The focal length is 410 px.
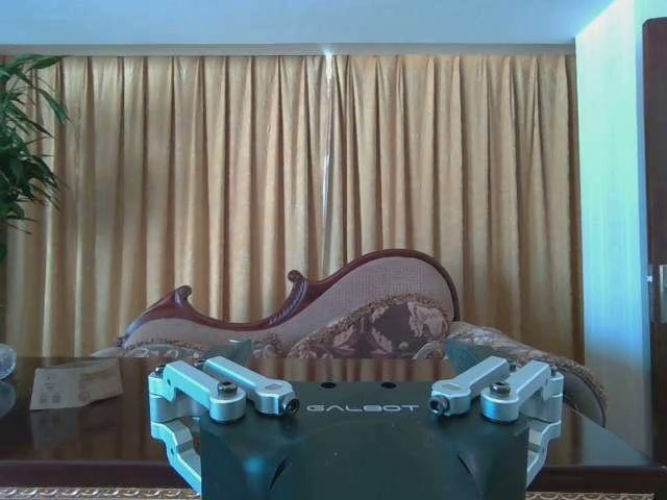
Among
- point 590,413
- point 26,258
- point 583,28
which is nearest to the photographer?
point 590,413

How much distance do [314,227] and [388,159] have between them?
0.647 m

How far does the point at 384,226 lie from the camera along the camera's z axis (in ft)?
8.552

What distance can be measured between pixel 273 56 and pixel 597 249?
2188mm

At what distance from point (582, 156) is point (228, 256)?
6.910ft

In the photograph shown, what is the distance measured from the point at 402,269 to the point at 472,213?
2.870 feet

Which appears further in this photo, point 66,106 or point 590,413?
point 66,106

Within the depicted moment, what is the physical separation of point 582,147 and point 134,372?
2.377m

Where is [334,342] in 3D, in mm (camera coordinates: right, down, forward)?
(20, 383, 1737)

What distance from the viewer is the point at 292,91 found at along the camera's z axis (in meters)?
2.586

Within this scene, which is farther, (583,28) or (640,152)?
(583,28)

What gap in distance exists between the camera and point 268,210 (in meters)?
2.552

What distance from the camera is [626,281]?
1.822m

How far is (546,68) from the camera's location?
2.620 metres

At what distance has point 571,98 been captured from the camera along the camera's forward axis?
8.524 ft

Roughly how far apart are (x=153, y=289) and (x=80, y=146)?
1024 millimetres

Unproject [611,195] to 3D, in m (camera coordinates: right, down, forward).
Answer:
(1.350, -0.274, 1.933)

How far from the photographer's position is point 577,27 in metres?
2.170

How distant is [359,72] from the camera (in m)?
2.623

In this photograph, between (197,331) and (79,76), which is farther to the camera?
(79,76)

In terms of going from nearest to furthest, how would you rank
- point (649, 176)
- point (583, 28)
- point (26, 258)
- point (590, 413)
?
point (590, 413), point (649, 176), point (583, 28), point (26, 258)

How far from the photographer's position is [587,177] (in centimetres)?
213.3

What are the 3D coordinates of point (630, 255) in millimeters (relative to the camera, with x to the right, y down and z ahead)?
(1339, 15, 1797)
